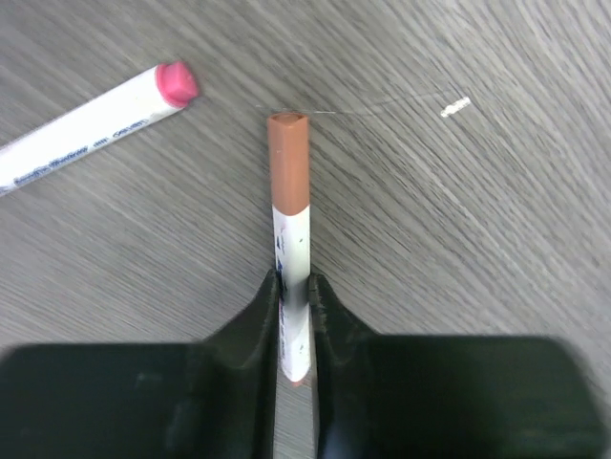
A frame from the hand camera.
(1) Tell which is farther away: the point at [132, 29] or the point at [436, 237].
Solution: My answer is the point at [436, 237].
(2) Say the depth of the point at [309, 154]. I need it in centimeters.
Solution: I'd estimate 12.3 cm.
(3) I need to know which is nearer the camera, the point at [98, 56] or the point at [411, 200].
Solution: The point at [98, 56] is nearer the lens.
(4) What depth would a depth sensor at the camera report for the point at [47, 103], in centimeters?
Solution: I'd estimate 11.7 cm.
